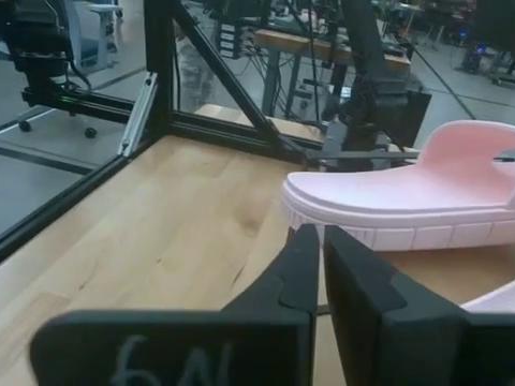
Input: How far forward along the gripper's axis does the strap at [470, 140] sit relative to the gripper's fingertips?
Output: 6 in
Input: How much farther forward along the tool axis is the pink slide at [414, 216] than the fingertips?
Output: 3 in
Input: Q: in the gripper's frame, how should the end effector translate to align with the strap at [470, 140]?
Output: right by 5 in, up by 0 in
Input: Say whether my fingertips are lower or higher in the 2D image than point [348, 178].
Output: lower
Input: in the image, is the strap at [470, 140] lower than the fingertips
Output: no
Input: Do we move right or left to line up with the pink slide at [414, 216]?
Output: right
